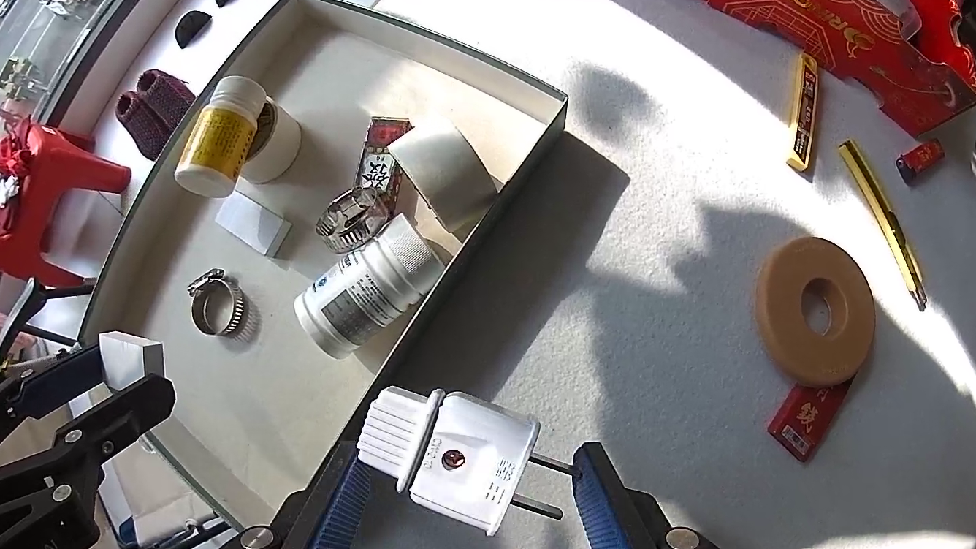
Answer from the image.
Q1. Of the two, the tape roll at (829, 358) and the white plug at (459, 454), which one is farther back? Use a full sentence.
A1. Checking the tape roll at (829, 358) against the white plug at (459, 454), the farther from the camera turns out to be the tape roll.

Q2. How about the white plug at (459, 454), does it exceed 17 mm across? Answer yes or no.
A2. Yes

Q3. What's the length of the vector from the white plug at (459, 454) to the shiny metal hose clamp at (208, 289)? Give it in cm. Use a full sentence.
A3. Measured point to point, the white plug at (459, 454) and the shiny metal hose clamp at (208, 289) are 21.3 cm apart.

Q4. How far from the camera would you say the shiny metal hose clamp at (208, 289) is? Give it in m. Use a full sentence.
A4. From the viewpoint of this photo, the shiny metal hose clamp at (208, 289) is 0.239 m away.

